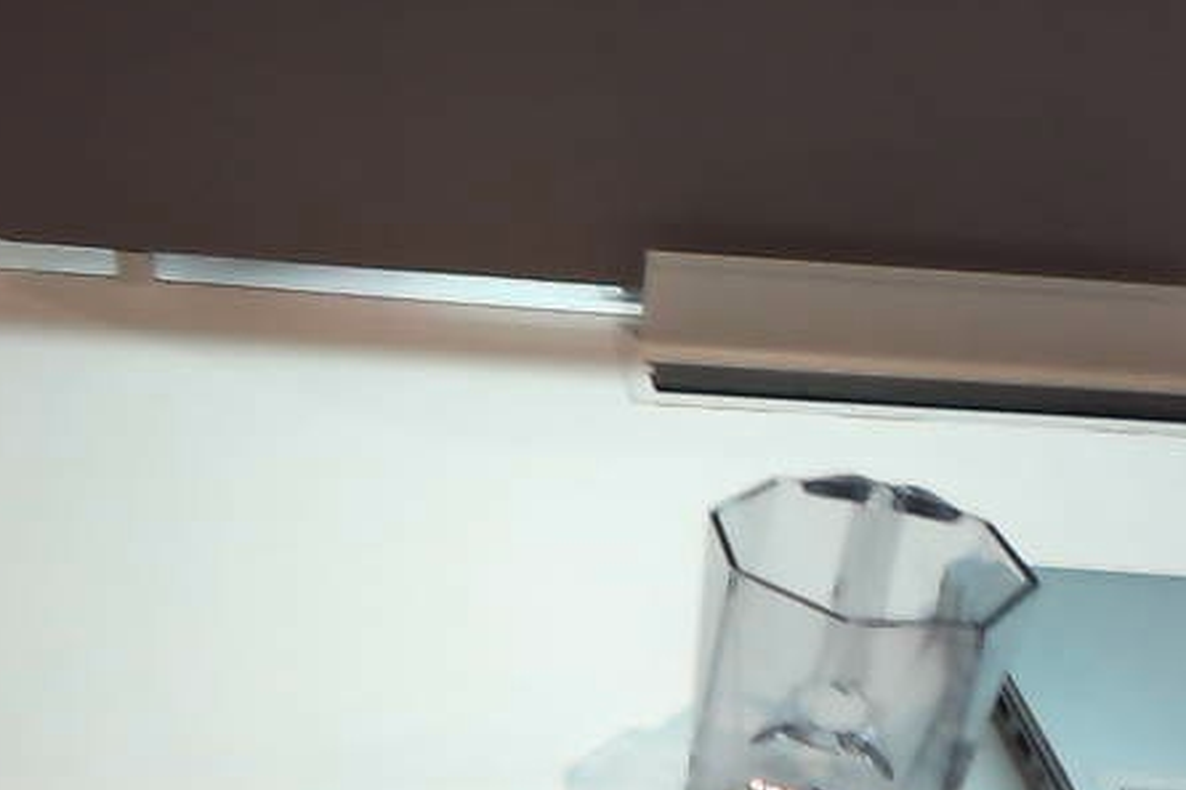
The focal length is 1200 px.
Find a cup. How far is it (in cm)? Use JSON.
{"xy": [852, 698], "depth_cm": 28.7}
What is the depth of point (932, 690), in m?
0.288
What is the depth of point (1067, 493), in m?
0.597
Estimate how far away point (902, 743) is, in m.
0.295
